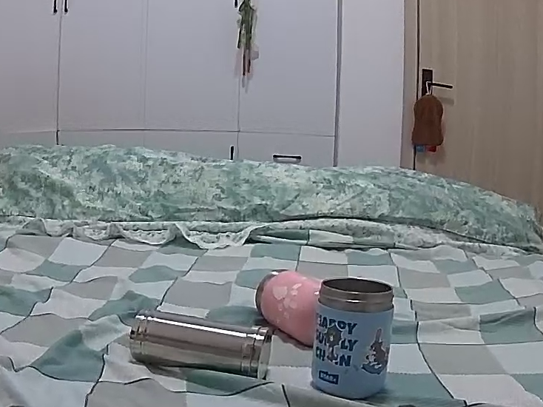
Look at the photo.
Is the steel cup located at column 200, row 344 narrow enough for the jaws at an opening of 4cm? Write 1 for yes and 0 for no. 0
Where the blue cartoon cup located at column 351, row 348 currently is, that's where the pink cup located at column 285, row 304 should go; what's the move in the camera's left/right, up/down and forward/back directions? No need to be exact. 5cm right; 3cm down; 17cm back.
Compared with the blue cartoon cup located at column 351, row 348, which side is the steel cup located at column 200, row 344 on in the image, left or right? Left.
